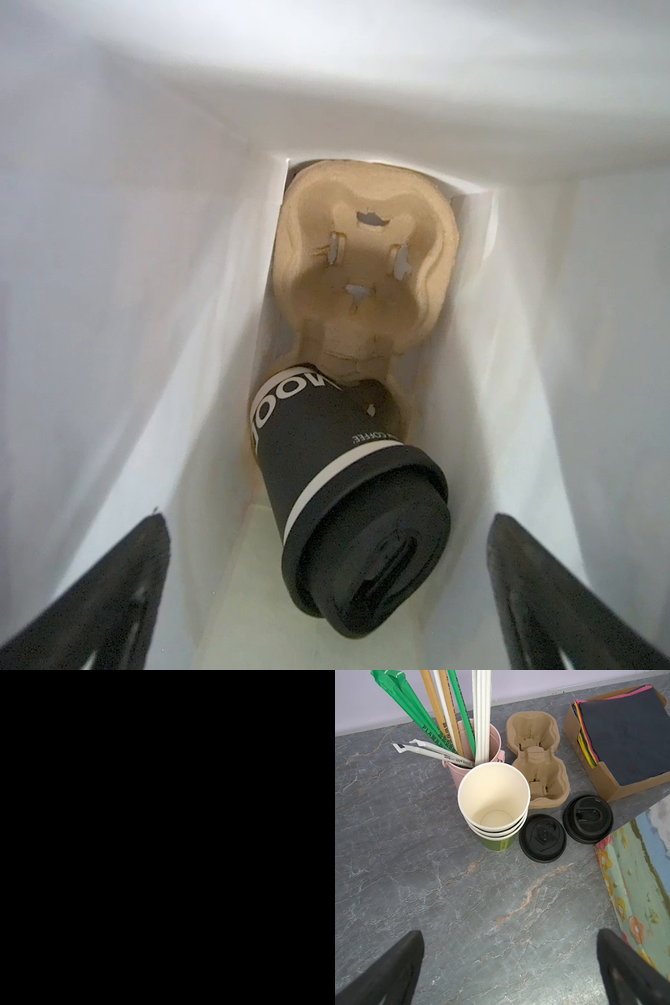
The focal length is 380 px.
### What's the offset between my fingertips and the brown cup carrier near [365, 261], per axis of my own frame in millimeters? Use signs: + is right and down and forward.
+29, -5, +191

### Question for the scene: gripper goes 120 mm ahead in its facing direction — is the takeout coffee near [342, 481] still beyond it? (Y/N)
N.

